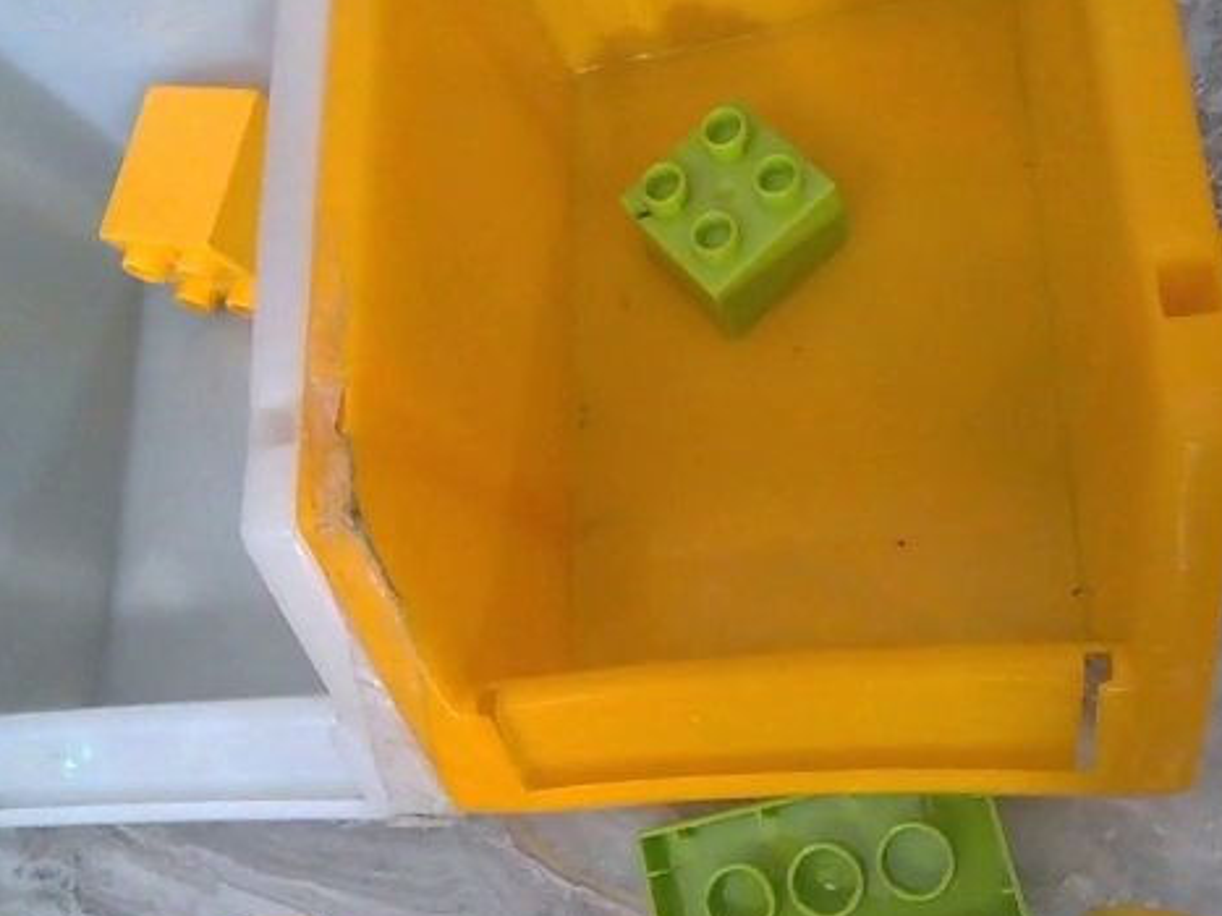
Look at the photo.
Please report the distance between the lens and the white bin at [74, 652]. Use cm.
23.5 cm
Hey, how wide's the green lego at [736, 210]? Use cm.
3.6 cm
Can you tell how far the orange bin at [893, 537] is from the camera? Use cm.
19.6 cm
